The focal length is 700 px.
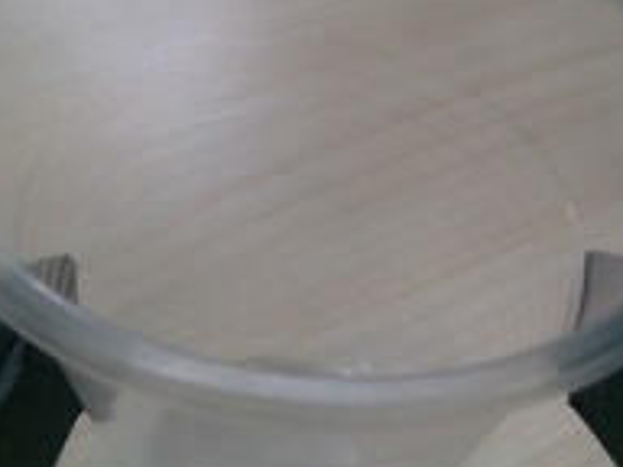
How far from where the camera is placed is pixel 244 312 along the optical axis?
145 mm

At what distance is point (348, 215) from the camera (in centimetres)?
16.3

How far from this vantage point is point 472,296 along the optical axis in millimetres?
151

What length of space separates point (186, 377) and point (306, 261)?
0.324 feet

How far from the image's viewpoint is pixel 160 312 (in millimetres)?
138

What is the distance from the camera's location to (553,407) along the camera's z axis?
143 millimetres

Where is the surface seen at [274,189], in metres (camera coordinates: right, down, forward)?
(-0.009, -0.010, 0.161)

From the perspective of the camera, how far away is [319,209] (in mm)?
162

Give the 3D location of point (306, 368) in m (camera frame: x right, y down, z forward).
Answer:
(-0.001, 0.026, 0.138)

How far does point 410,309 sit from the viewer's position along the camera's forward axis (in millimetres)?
151

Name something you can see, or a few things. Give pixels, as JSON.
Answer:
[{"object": "single clear plastic cup", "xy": [319, 390]}]

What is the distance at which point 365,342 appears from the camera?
146 mm
